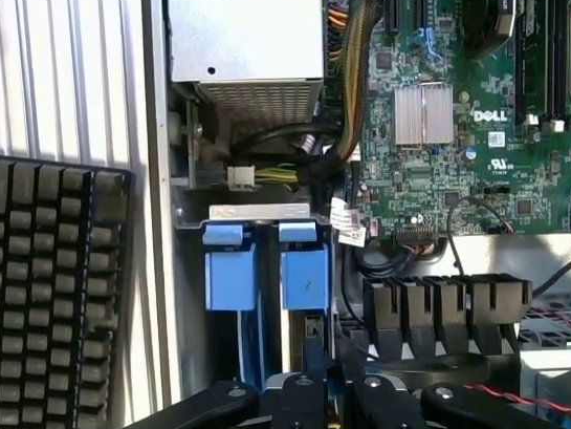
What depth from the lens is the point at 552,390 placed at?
8.88 inches

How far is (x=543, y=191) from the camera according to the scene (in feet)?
1.048

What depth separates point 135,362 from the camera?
349 mm

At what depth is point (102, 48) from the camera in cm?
34.1

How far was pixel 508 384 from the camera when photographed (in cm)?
24.4

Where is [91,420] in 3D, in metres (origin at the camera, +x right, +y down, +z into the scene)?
(-0.150, 0.159, 0.318)

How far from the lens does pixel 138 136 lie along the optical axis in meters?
0.344

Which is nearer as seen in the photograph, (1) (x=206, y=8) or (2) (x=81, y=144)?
(1) (x=206, y=8)

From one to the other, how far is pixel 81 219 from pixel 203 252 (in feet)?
0.524

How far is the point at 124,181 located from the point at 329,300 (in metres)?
0.206

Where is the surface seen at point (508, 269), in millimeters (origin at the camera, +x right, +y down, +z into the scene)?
(185, 45, 334)

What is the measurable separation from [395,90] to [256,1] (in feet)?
0.546

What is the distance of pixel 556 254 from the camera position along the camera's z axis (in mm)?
332

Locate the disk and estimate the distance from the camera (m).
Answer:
(305, 276), 0.185 m

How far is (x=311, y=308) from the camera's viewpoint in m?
0.185

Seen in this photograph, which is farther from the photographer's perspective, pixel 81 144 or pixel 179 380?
pixel 81 144

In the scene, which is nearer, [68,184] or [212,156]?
[212,156]

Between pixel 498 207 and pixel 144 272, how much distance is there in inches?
11.52

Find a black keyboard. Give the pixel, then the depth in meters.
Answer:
[36, 303], 0.317 meters
